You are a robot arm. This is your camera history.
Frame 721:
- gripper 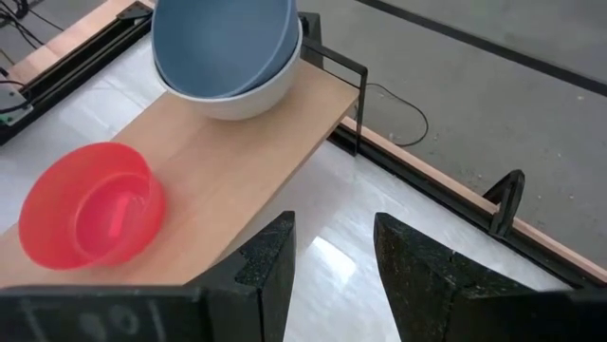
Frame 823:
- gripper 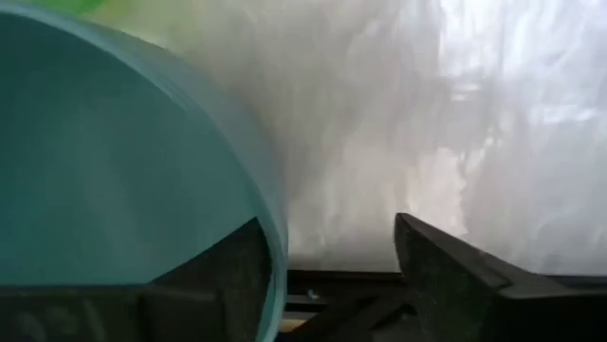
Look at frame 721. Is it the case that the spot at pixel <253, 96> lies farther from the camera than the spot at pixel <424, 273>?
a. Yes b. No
a
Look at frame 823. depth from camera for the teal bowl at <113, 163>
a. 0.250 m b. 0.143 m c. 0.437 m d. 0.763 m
b
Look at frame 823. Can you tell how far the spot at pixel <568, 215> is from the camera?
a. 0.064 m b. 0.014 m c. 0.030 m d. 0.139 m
d
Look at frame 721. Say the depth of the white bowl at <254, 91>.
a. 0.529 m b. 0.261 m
b
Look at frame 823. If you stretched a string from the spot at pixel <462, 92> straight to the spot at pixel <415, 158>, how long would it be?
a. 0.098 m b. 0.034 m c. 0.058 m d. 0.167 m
b
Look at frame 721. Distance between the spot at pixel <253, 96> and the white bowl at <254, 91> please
0.005 m
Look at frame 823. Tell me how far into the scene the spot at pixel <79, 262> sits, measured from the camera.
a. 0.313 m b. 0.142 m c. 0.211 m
b
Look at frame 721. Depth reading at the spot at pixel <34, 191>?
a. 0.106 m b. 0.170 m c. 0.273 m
c
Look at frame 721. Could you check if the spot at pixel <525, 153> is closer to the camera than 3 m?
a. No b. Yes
b
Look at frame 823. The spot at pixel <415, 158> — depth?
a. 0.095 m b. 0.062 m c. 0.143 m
c
